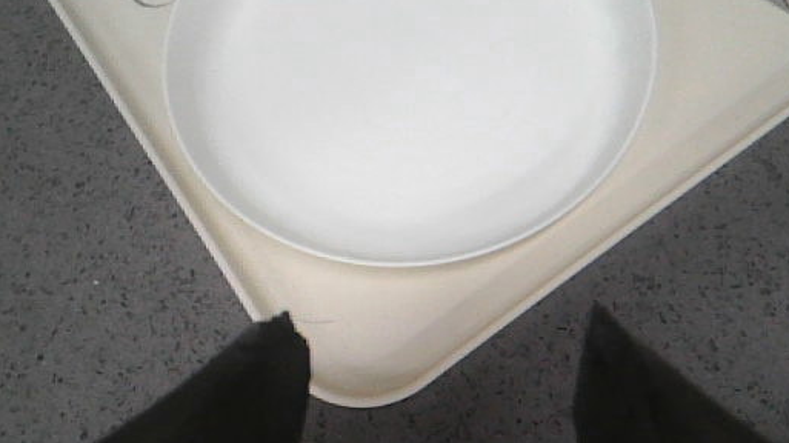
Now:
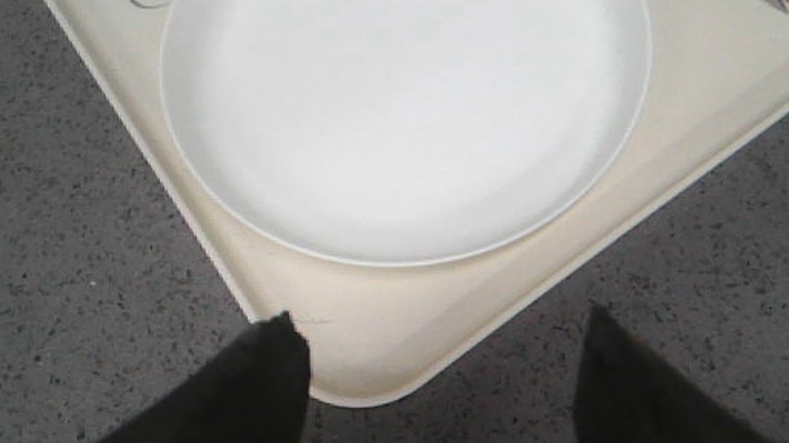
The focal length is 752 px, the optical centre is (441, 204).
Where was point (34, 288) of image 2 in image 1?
[37, 287]
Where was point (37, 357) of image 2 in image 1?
[40, 356]
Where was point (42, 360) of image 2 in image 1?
[45, 359]
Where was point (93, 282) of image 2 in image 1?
[96, 281]
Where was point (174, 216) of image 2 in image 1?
[177, 215]
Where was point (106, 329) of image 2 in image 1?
[109, 329]
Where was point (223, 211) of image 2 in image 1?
[227, 210]
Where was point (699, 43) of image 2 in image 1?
[703, 43]
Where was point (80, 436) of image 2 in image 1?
[83, 435]
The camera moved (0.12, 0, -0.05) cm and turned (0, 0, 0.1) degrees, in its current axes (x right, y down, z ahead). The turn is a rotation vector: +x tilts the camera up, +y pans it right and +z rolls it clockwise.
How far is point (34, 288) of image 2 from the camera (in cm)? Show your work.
Match in image 1: (37, 287)
Lens distortion: small
With the camera's turn undone = (37, 287) rotated by (0, 0, -0.1) degrees = (37, 288)
Parallax in x = 37 − 34 = 3 px, too small to triangulate
Depth ≈ 27.6 cm
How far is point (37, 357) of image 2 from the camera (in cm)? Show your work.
Match in image 1: (40, 356)
Lens distortion: small
With the camera's turn undone = (40, 356) rotated by (0, 0, -0.1) degrees = (40, 357)
Parallax in x = 40 − 37 = 3 px, too small to triangulate
Depth ≈ 26.5 cm
